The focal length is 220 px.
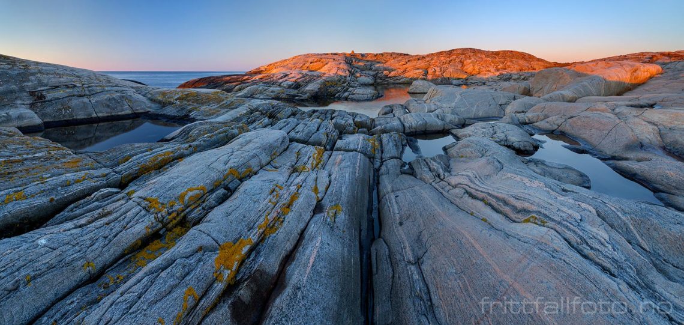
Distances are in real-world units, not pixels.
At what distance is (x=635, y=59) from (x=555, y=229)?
369ft

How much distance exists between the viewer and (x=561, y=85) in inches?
1362

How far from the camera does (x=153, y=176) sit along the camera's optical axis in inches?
376

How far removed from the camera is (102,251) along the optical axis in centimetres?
607

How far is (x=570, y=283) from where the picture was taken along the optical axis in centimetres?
530

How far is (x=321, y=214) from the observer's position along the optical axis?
9242 millimetres

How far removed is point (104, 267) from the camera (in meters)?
5.94

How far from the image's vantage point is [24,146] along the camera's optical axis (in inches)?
397

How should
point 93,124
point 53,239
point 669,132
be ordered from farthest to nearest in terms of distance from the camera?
point 93,124 > point 669,132 > point 53,239

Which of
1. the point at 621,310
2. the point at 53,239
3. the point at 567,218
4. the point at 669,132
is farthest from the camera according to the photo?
the point at 669,132

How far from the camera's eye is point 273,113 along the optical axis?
23.9 meters

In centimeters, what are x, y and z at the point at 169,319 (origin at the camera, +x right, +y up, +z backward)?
(-381, -346, -483)

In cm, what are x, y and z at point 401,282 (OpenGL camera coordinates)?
(198, -399, -731)

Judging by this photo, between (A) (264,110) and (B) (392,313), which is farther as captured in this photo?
(A) (264,110)

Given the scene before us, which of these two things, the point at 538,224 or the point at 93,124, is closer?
the point at 538,224

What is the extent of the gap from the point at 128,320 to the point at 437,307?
7431mm

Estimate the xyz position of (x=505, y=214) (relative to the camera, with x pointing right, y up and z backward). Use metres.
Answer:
(6.24, -1.99, -8.35)

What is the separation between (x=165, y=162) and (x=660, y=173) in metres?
26.7

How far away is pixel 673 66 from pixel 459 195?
66896mm

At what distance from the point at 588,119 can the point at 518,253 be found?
917 inches

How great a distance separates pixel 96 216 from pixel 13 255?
5.70 ft

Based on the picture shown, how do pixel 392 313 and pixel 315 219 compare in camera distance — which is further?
pixel 315 219

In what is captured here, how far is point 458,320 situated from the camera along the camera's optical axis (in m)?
5.75
